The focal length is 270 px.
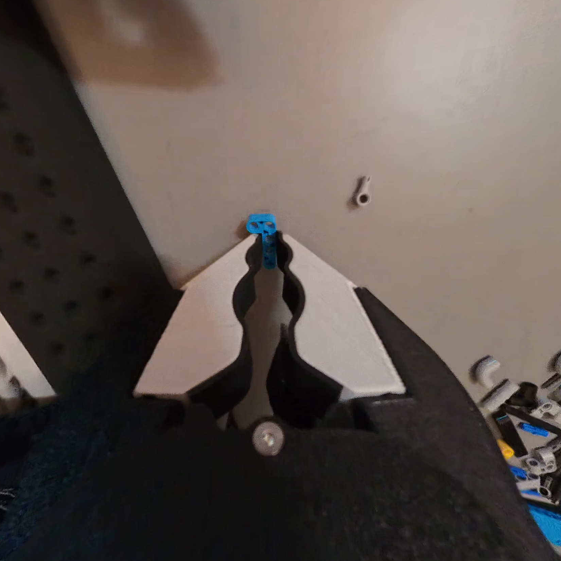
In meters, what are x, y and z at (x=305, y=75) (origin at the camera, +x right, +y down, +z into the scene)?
(0.012, -0.104, 0.132)

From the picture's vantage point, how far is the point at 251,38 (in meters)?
0.126

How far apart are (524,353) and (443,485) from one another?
0.188 metres

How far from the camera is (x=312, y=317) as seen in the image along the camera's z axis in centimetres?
8.5

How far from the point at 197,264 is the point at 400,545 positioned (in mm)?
150

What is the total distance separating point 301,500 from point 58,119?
179 mm

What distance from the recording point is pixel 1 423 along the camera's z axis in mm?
200

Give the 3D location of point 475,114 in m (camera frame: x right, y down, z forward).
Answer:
(0.099, -0.085, 0.137)

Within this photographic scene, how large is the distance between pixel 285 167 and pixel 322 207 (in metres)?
0.030

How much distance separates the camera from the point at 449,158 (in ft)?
0.475

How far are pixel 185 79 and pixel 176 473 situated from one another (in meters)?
0.163

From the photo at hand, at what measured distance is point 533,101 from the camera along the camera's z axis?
13.5 cm

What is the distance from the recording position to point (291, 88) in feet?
0.439

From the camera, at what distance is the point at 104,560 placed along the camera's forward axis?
0.040 metres

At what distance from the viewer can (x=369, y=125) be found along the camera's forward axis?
140 mm

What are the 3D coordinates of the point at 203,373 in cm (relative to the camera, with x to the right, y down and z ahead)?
(-1.9, 2.3, 6.8)

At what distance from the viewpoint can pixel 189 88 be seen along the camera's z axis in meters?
0.134

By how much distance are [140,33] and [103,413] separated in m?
0.168
